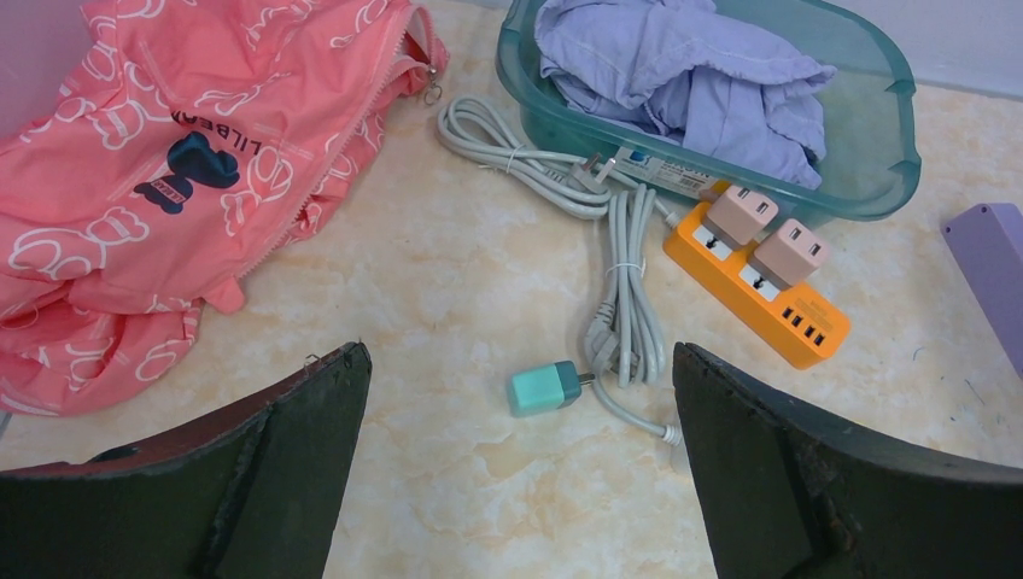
If the purple power strip drifted to the left in the image, would it gain clearance from the plug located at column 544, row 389?
Answer:
no
With y measured upward from the image's bottom edge, which of the purple power strip or the plug comes first when sorting by y ascending?
Answer:
the plug
If the plug slides left in the image, does the sideways gap between it and the purple power strip get smaller?
Answer:
no
Compared with the plug, does the purple power strip have more room between it and the photo's bottom edge?
Answer:
yes
